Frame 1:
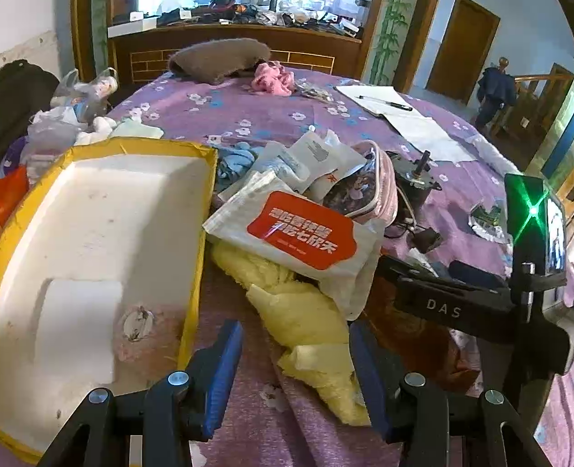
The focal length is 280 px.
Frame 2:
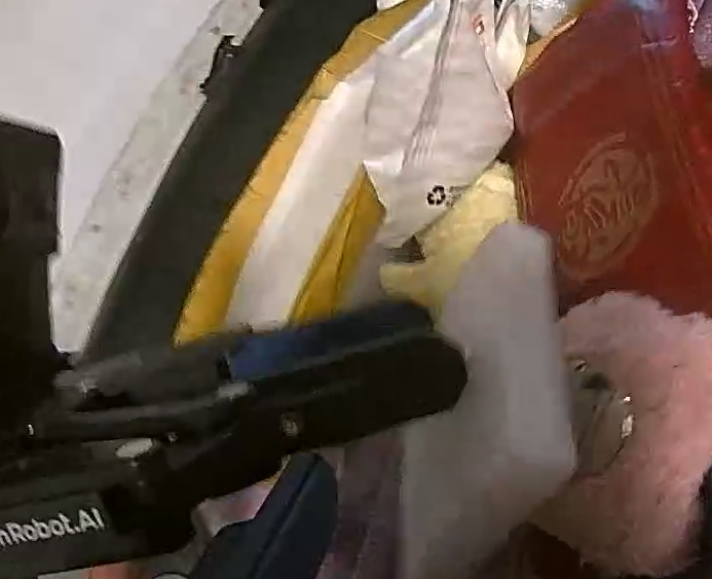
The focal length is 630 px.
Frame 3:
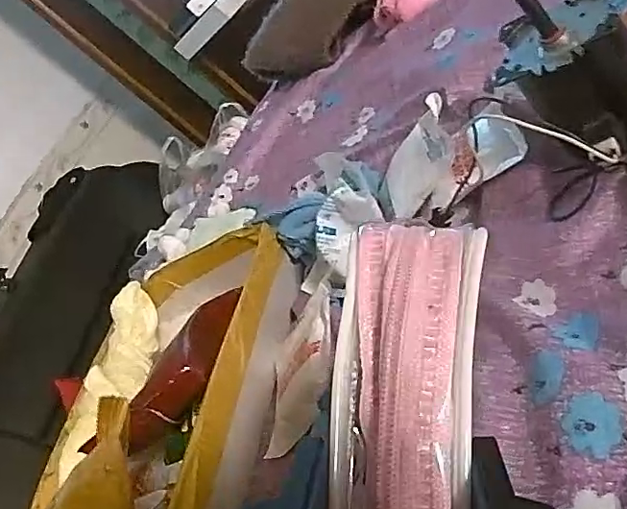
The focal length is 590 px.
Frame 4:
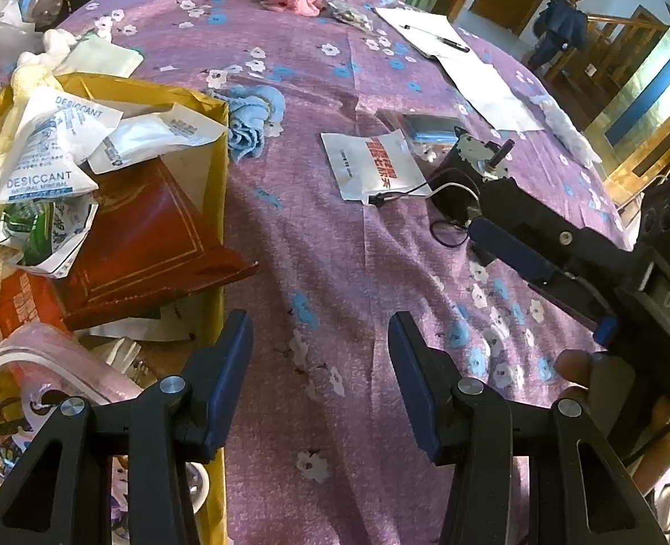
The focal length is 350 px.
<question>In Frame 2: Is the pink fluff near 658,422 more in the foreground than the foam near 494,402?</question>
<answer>yes</answer>
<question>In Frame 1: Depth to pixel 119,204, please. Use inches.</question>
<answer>9.7</answer>
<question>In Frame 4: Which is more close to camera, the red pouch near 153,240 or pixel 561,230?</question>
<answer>pixel 561,230</answer>
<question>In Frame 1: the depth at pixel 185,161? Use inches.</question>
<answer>11.1</answer>
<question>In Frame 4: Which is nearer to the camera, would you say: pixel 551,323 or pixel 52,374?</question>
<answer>pixel 52,374</answer>
